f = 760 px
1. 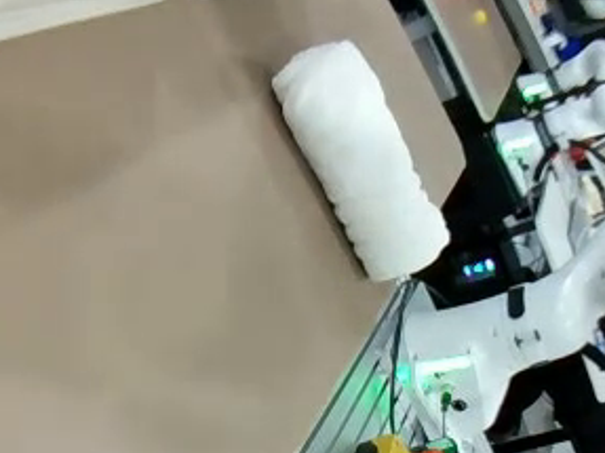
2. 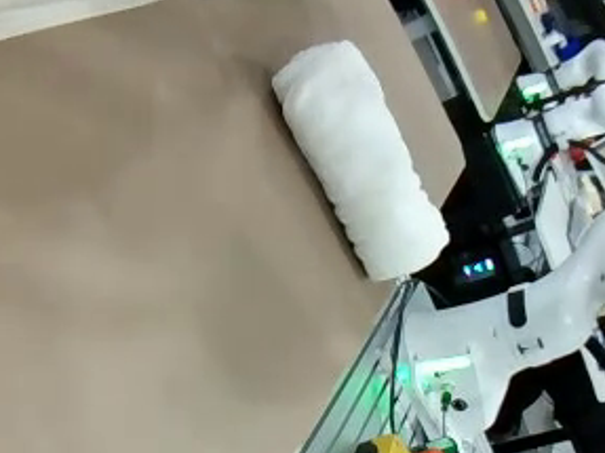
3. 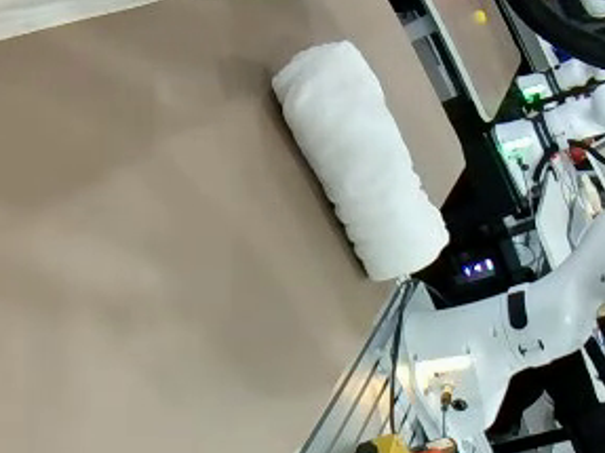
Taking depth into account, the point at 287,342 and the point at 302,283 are 6 cm apart.
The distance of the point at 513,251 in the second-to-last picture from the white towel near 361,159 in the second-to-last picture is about 159 cm.
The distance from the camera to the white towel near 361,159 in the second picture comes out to 65 cm.
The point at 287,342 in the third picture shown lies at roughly 54 cm from the camera.
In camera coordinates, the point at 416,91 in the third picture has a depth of 106 cm.
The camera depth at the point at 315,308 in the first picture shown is 59 cm.
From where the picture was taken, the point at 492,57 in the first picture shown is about 239 cm away.
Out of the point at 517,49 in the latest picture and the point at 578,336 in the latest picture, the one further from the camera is the point at 517,49 in the latest picture.
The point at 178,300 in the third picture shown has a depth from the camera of 45 cm.
